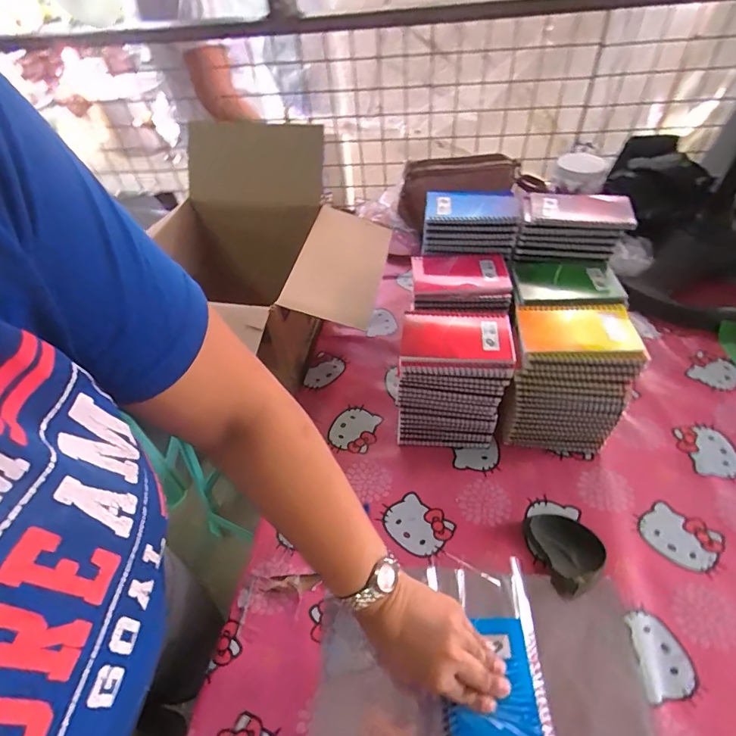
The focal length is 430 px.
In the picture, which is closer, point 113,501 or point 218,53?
point 113,501

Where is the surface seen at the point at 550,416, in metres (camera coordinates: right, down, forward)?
(0.242, 0.064, 0.571)

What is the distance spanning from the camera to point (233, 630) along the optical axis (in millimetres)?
491

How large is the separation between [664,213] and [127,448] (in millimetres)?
1106

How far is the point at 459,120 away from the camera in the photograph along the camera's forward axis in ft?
3.21

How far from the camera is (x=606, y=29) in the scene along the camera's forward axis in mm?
835

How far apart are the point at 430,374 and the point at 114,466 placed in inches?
14.59

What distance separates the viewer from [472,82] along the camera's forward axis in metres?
0.91

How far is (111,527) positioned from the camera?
214 millimetres

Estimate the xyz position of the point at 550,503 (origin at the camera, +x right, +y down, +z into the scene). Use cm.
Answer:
(23.9, 17.8, 56.6)

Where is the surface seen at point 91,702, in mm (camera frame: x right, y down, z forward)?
(-130, 157, 202)

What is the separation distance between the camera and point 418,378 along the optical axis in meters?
0.54

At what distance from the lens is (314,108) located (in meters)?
0.99

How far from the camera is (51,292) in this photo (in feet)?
0.62

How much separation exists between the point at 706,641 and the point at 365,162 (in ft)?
3.46

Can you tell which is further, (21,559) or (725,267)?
(725,267)

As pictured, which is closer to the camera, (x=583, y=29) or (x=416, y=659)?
(x=416, y=659)

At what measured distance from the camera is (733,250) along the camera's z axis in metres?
0.81

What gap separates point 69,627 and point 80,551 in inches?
1.25

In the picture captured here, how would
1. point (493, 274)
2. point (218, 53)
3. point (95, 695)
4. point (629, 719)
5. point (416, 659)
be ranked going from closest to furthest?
point (95, 695), point (416, 659), point (629, 719), point (493, 274), point (218, 53)

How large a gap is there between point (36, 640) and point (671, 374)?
798 millimetres

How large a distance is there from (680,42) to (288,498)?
3.759ft

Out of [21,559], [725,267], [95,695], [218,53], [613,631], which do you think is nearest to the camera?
[21,559]
